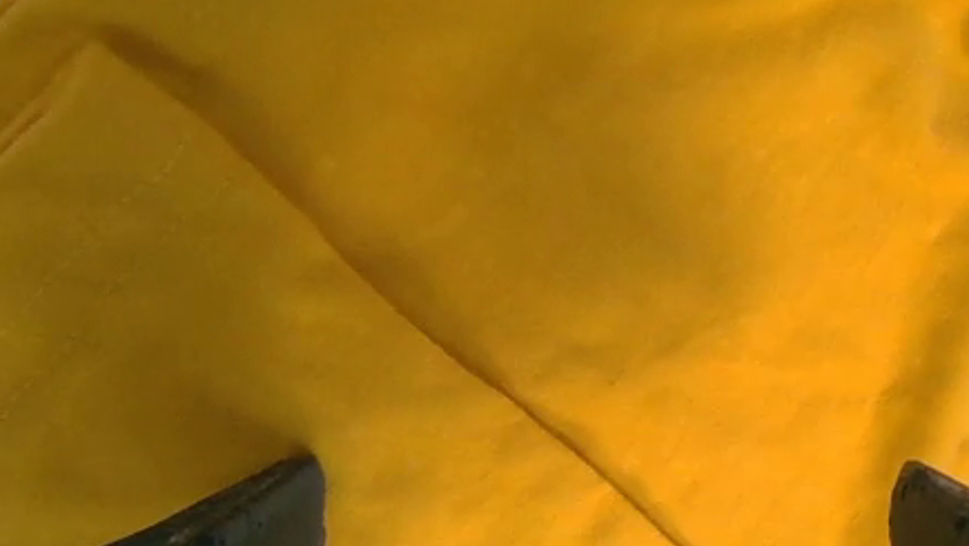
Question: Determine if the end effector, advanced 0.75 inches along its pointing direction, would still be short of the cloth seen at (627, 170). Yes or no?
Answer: yes

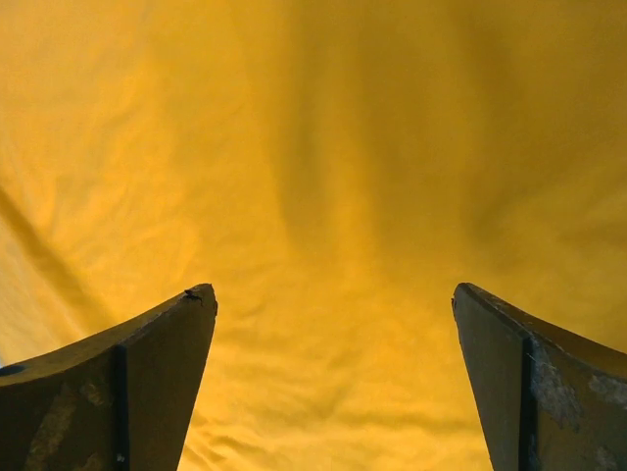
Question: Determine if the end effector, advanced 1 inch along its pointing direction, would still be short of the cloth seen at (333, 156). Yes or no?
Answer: yes

